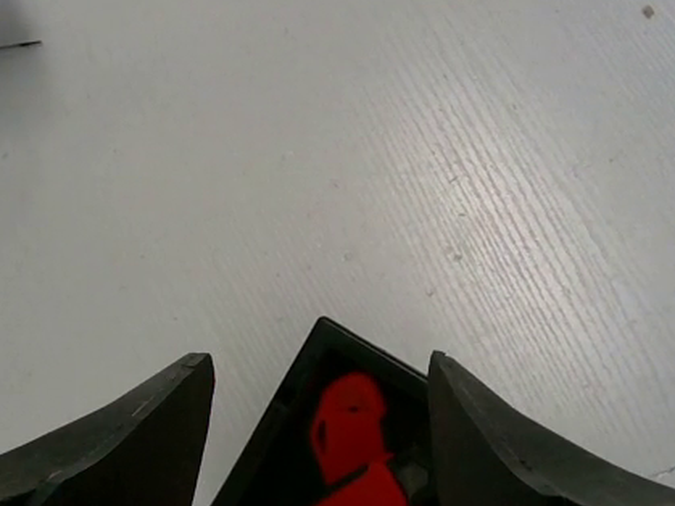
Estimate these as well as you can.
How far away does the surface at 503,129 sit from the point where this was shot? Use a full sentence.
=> The surface at 503,129 sits 0.330 metres from the camera.
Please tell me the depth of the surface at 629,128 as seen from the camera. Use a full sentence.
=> In this image, the depth of the surface at 629,128 is roughly 0.319 metres.
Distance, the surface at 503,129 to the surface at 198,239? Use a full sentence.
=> As the crow flies, the surface at 503,129 to the surface at 198,239 is 0.173 metres.
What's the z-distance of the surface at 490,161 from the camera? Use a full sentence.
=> Along the camera's viewing axis, the surface at 490,161 is 0.329 metres out.
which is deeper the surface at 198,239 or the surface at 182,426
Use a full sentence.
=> Between the surface at 198,239 and the surface at 182,426, the one lying at greater depth is the surface at 198,239.
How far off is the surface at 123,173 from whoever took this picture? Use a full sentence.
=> The range from the camera to the surface at 123,173 is 0.367 metres.
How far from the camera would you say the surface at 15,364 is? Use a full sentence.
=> Measured from the camera, the surface at 15,364 is 0.362 metres away.
